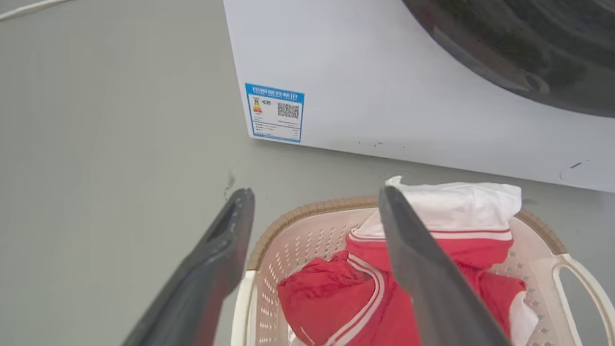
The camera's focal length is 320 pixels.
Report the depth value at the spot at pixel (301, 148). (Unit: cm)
53.6 centimeters.
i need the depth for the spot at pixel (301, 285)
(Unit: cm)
39.6 centimeters.
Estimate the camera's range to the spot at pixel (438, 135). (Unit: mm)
428 millimeters.
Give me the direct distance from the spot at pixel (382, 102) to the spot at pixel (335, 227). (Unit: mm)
163 millimeters.
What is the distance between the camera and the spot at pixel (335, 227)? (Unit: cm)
36.1 centimeters.
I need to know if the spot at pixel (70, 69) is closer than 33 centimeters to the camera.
Nope.
